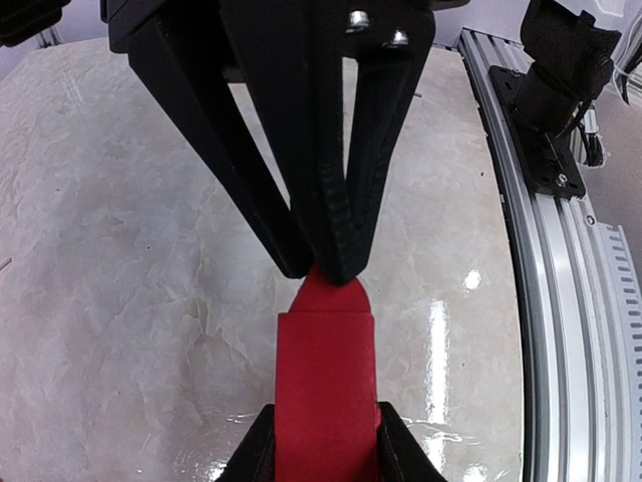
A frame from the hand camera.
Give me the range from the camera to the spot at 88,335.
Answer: 20.1 cm
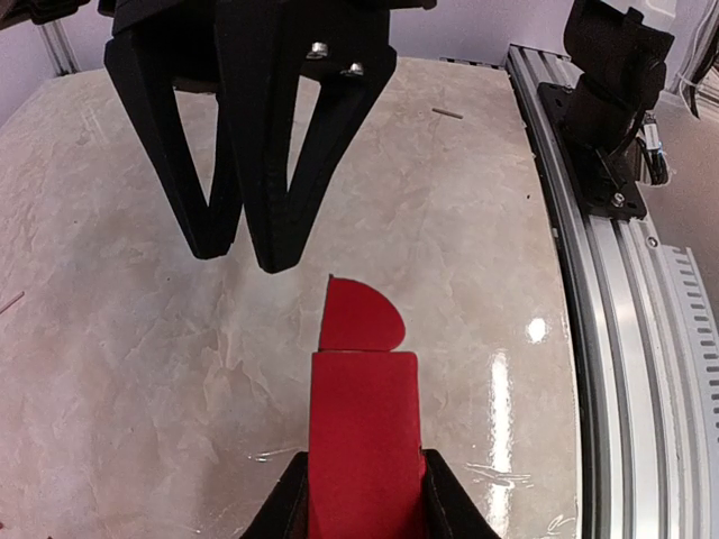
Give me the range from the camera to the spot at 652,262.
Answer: 26.2 cm
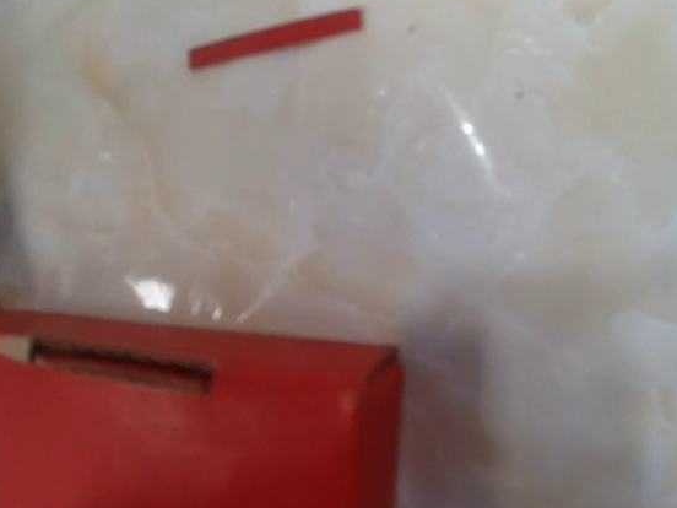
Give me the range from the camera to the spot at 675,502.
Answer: 9.3 cm
